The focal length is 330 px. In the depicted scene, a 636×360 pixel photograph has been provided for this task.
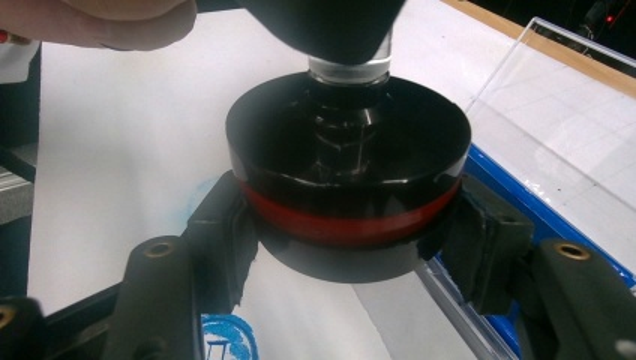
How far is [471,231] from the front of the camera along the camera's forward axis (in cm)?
7.8

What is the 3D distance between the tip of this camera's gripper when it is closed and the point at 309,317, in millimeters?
76

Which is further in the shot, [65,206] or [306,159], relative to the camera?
[65,206]

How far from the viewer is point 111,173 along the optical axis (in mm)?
214

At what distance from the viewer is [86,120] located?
0.816 ft

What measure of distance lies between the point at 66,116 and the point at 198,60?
0.123 metres

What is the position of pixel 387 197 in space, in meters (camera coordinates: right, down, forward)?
(0.014, 0.004, 0.067)

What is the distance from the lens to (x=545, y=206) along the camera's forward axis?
192 mm

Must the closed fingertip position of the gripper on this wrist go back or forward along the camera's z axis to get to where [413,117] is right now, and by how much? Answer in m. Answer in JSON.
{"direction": "back", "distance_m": 0.031}

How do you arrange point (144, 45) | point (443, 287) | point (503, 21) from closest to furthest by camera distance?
point (144, 45)
point (443, 287)
point (503, 21)

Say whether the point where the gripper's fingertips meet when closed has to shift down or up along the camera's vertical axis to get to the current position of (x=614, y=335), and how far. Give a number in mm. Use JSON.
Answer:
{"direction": "down", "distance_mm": 16}

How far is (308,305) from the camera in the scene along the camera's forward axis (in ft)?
0.529

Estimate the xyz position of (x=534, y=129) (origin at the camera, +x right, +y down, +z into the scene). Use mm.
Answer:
(183, -42, 273)

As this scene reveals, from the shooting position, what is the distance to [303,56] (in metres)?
0.336

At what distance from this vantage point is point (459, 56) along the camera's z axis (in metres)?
0.358

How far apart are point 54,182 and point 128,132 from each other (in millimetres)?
58

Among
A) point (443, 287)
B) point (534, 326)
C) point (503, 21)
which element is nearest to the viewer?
point (534, 326)

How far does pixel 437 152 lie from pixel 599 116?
12.65 inches

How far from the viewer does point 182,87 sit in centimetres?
28.5

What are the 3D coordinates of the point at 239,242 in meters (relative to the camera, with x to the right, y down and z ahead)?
(-0.018, 0.015, 0.077)

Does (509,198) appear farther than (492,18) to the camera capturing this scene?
No

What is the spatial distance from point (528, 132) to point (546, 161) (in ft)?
0.112

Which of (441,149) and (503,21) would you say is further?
(503,21)

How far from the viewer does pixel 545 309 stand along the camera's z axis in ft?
0.206

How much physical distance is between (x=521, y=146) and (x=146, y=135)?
0.289 meters

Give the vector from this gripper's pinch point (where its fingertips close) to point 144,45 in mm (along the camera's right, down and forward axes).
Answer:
(-75, -58, 13)

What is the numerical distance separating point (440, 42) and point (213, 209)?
0.386m
